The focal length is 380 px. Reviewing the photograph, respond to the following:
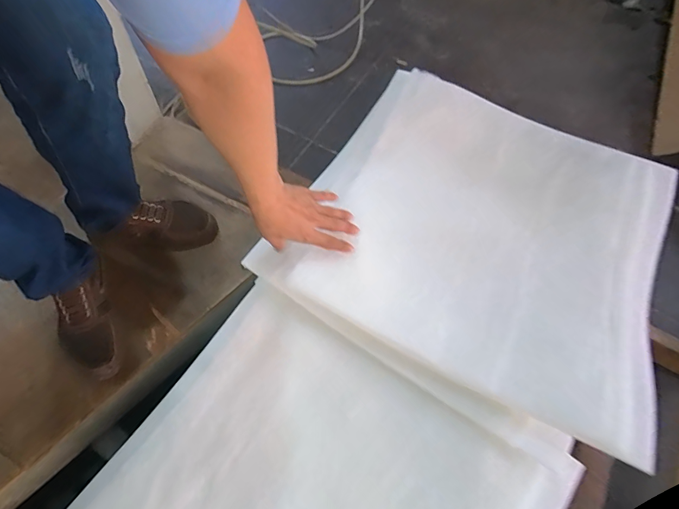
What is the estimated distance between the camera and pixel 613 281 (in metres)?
0.690

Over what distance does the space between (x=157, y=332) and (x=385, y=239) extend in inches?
18.69

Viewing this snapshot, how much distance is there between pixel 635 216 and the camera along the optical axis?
2.407ft

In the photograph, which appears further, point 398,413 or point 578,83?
point 578,83

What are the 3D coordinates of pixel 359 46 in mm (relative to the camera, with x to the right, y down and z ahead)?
(72, -851, 1570)

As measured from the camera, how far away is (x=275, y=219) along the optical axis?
21.82 inches

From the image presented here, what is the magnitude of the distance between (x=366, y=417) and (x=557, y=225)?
1.616 feet

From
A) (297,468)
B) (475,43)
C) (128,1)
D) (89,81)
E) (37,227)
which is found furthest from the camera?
(475,43)

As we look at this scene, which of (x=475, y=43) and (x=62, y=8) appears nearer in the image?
(x=62, y=8)

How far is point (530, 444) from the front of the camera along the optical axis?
1.979 feet

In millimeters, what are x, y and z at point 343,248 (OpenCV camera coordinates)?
(2, -9, 639)

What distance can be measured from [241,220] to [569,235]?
0.643 m

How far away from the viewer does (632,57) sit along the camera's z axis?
1.498 m

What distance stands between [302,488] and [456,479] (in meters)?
0.240

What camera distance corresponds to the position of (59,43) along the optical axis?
0.379 metres

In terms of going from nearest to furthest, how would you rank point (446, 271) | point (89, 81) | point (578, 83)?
1. point (89, 81)
2. point (446, 271)
3. point (578, 83)

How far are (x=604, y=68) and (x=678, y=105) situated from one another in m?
0.265

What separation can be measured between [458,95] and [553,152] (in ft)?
0.740

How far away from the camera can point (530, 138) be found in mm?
830

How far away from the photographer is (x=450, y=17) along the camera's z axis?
168.9cm

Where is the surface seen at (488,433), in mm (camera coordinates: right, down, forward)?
(227, 279, 616)

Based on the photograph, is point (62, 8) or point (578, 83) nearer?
point (62, 8)

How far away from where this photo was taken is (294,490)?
58.9 centimetres
